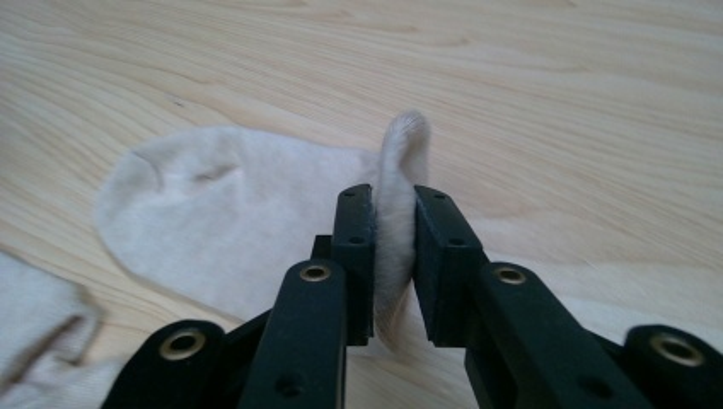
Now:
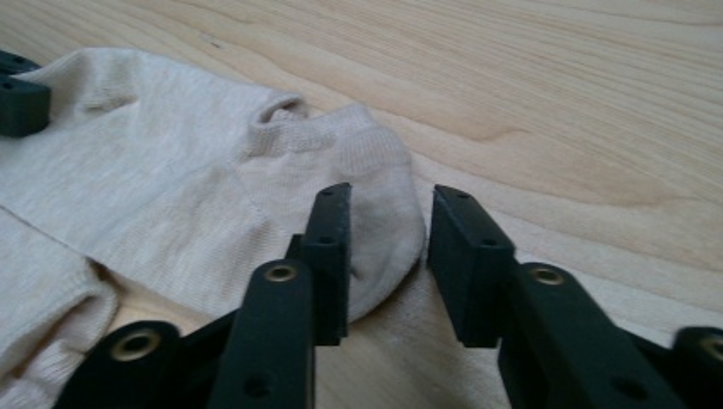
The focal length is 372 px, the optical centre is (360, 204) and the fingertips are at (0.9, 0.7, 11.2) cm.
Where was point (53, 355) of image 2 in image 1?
[48, 364]
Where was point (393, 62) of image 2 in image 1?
[325, 112]
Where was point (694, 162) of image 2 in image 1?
[550, 180]
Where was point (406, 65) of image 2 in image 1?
[335, 114]
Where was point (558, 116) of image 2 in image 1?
[451, 149]
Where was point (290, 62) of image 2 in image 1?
[241, 115]
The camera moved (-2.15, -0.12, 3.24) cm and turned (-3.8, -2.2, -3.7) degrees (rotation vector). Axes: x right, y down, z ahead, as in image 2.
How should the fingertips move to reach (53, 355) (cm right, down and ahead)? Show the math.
Match in image 1: (48, 364)
Lens distortion: small
Without the rotation = (48, 364) rotated by (3.8, 2.2, 3.7) degrees = (70, 313)
Parallax in y = 313 - 355 = -42 px
Pixels from centre = 313 - 204 = 109 px
Depth = (focal length * move down - pixels from centre * move ahead) / parallax = (372 * (-0.12) - 109 * 3.24) / (-42) = (-44.64 - 353.16) / (-42) = -397.8 / (-42) = 9.5 cm
Right of the camera = (x - centre x) * depth / focal length = (53 - 360) * 9.5 / 372 = -7.8 cm
Down from the camera = (y - centre y) * depth / focal length = (355 - 204) * 9.5 / 372 = 3.9 cm
Offset = (right, down, depth) - fingertips = (-7.8, 3.9, 9.5) - (0.9, 0.7, 11.2) = (-8.7, 3.2, -1.7) cm
Between the fingers? no
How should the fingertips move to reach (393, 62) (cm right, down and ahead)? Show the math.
Match in image 1: (325, 112)
Lens distortion: small
Without the rotation = (325, 112) rotated by (3.8, 2.2, 3.7) degrees = (346, 84)
Parallax in x = 346 - 393 = -47 px
Pixels from centre = 346 - 360 = -14 px
Depth = (focal length * move right - pixels from centre * move ahead) / parallax = (372 * (-2.15) - (-14) * 3.24) / (-47) = (-799.8 - (-45.36)) / (-47) = -754.44 / (-47) = 16.1 cm
Right of the camera = (x - centre x) * depth / focal length = (393 - 360) * 16.1 / 372 = 1.4 cm
Down from the camera = (y - centre y) * depth / focal length = (62 - 204) * 16.1 / 372 = -6.1 cm
Offset = (right, down, depth) - fingertips = (1.4, -6.1, 16.1) - (0.9, 0.7, 11.2) = (0.5, -6.8, 4.9) cm
Between the fingers? no
